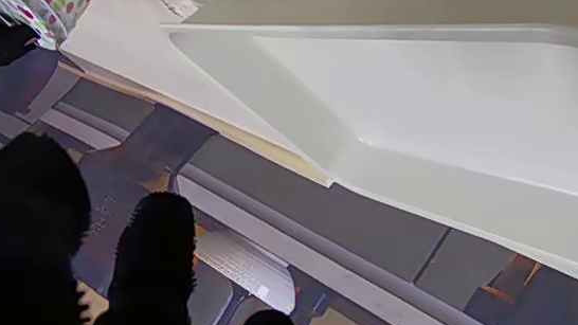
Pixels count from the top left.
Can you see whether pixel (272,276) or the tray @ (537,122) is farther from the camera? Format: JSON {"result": "pixel (272,276)"}
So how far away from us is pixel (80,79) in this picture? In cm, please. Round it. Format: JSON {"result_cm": 88}
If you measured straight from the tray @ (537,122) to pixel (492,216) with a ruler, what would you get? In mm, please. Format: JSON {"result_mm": 107}
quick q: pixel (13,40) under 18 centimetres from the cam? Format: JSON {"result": false}
